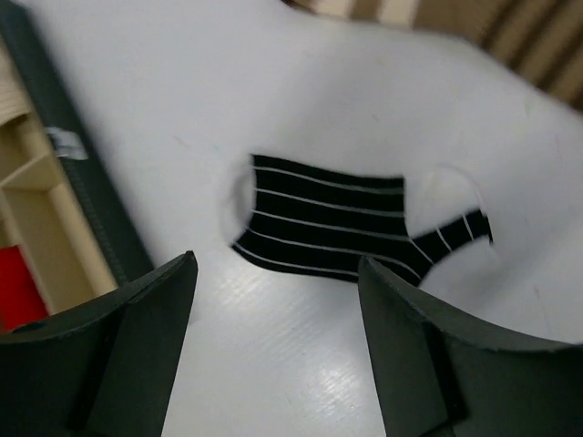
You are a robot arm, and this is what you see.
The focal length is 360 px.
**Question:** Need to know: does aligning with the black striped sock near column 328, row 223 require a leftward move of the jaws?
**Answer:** No

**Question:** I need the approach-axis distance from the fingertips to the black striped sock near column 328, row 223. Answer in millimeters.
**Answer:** The black striped sock near column 328, row 223 is 89 mm ahead.

